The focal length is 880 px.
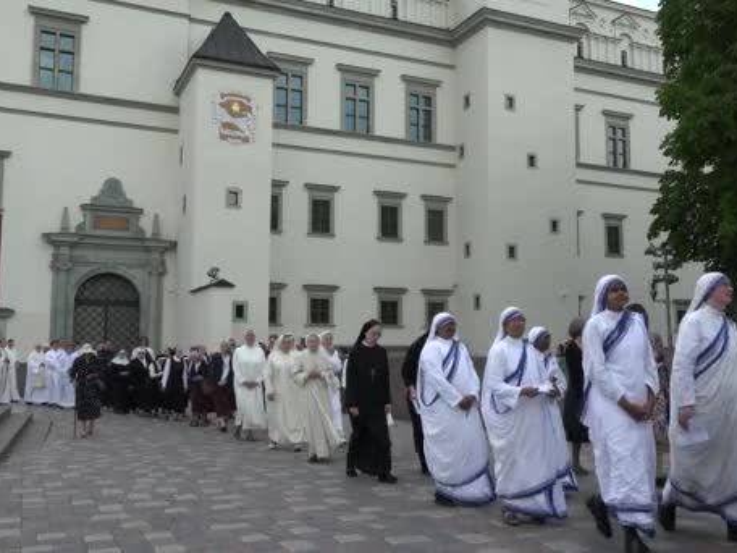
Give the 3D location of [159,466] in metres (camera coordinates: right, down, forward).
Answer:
(-2.88, 2.61, 12.17)

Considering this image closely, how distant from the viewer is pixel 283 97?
33.7m

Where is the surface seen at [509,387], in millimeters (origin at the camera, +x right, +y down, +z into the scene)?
(1341, 1050, 8328)

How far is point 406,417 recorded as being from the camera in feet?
72.3

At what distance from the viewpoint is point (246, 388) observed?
16.9 metres

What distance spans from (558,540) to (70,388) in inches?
864

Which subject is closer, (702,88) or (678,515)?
(678,515)

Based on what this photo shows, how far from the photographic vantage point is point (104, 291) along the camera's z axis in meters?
30.3

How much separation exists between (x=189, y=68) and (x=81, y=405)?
1654cm

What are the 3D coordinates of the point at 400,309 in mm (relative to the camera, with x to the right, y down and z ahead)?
(1250, 1312, 34858)

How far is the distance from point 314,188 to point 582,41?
15.6 metres

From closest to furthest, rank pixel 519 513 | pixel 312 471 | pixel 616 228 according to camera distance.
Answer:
pixel 519 513
pixel 312 471
pixel 616 228

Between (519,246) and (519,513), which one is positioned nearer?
(519,513)

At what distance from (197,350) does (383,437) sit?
10111 mm

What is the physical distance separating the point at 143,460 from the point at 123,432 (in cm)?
509

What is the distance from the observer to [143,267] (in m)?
30.5

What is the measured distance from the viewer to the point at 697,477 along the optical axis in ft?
23.7

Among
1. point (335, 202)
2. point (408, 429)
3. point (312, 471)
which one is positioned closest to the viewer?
point (312, 471)

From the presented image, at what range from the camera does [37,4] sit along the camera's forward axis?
97.9 ft

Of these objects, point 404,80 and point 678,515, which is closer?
point 678,515

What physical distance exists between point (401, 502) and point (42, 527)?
11.7 feet

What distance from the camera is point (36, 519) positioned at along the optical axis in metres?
8.27

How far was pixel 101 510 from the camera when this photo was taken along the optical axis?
872cm
